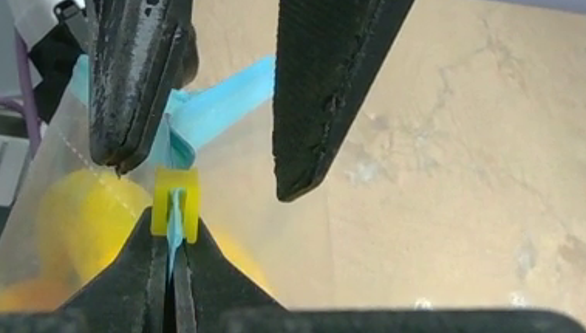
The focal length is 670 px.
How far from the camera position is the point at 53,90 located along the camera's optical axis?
0.357 metres

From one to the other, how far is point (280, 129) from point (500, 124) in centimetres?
49.2

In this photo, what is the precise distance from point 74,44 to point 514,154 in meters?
0.370

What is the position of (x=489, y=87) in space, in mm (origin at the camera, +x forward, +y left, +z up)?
(607, -165, 69)

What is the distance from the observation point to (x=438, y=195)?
1.713 ft

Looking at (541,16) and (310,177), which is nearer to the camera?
(310,177)

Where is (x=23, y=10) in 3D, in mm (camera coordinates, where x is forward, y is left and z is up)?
(347, 148, 86)

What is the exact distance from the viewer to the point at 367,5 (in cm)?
11.0

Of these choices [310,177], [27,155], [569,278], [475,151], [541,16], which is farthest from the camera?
[541,16]

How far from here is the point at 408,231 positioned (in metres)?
0.498

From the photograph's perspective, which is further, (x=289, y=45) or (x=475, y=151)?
(x=475, y=151)

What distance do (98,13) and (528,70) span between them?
1.888 ft

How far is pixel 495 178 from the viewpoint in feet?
1.789

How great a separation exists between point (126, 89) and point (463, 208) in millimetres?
446

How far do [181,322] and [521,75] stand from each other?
0.598 m

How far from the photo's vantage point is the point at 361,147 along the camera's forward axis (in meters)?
0.533

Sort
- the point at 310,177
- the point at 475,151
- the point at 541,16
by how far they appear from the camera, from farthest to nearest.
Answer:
the point at 541,16, the point at 475,151, the point at 310,177

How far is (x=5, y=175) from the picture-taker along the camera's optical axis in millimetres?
433

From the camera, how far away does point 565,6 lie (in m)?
0.732

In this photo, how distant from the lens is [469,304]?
1.555ft

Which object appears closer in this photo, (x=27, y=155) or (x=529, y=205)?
(x=27, y=155)

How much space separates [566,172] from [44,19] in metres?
0.419

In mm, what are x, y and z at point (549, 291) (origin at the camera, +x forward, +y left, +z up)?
(496, -169, -82)
